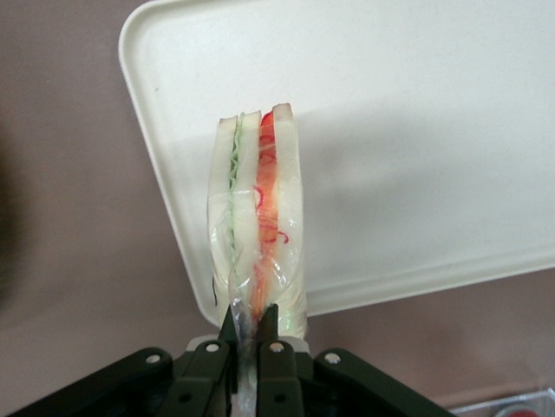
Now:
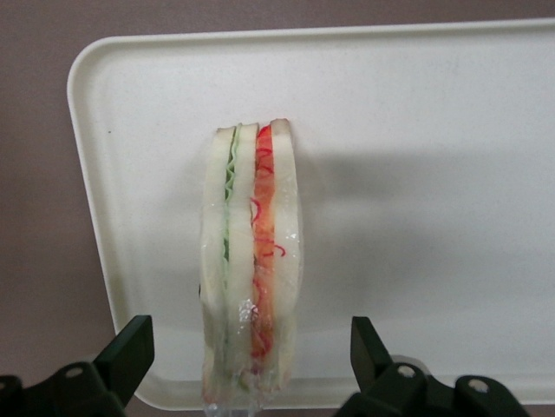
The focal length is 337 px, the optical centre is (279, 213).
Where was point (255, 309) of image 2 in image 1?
moved
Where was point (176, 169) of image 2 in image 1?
[219, 114]
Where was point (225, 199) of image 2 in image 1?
moved
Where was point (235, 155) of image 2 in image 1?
moved
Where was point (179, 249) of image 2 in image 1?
hidden
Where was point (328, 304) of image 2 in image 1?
[363, 212]
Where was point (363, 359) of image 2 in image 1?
on the gripper
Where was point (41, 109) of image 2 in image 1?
[94, 80]
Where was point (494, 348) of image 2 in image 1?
[506, 227]
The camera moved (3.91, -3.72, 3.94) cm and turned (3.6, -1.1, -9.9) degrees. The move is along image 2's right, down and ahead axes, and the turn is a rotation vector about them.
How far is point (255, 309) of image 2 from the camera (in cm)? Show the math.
In image 1: it moved, so can't triangulate
Estimated depth ~ 14.6 cm
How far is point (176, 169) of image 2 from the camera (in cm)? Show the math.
In image 1: (219, 114)
Lens distortion: small
Without the rotation = (219, 114) rotated by (-3.6, 1.1, 9.9) degrees = (242, 129)
Parallax in x = 242 - 176 = 66 px
Pixels from centre = 242 - 279 = -37 px
Depth = (focal length * move right - pixels from centre * move ahead) / parallax = (337 * 3.91 - (-37) * 3.94) / 66 = (1317.67 - (-145.78)) / 66 = 1463.45 / 66 = 22.2 cm
